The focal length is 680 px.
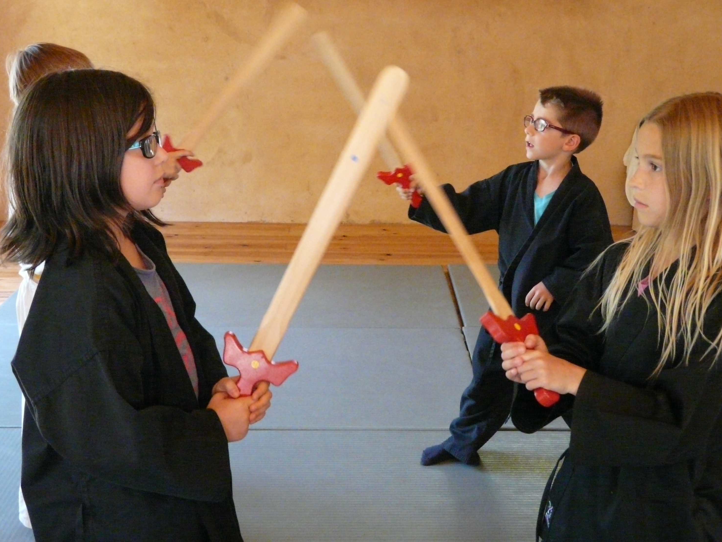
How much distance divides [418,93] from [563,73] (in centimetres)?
110

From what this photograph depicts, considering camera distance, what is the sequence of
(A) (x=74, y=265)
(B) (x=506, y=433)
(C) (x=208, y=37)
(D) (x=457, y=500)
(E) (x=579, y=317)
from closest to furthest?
(A) (x=74, y=265) < (E) (x=579, y=317) < (D) (x=457, y=500) < (B) (x=506, y=433) < (C) (x=208, y=37)

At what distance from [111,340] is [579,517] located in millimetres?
934

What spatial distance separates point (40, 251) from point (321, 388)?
5.60 ft

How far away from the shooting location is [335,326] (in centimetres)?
334

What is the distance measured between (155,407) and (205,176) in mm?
4457

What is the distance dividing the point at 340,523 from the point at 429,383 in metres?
0.91

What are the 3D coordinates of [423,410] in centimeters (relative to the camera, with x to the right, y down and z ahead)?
(24, 53, 261)

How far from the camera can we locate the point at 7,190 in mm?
1375

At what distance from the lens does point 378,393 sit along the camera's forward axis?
271 centimetres

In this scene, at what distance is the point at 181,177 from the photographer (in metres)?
5.35

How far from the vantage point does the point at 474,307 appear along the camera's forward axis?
3.58 m

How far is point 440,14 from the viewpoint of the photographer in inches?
199

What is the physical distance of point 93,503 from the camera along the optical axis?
1.19 m

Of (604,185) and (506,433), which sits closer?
(506,433)

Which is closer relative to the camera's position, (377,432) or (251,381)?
(251,381)

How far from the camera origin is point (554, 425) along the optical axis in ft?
8.28

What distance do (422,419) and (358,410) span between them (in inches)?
9.6

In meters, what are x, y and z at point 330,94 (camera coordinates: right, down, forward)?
(-0.23, -1.35, 5.21)

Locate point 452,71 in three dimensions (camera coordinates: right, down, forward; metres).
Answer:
(0.69, -1.52, 5.17)

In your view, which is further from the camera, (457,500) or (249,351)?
(457,500)

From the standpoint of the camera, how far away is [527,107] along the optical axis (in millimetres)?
5212

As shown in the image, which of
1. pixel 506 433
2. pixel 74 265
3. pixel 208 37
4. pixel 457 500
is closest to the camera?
pixel 74 265
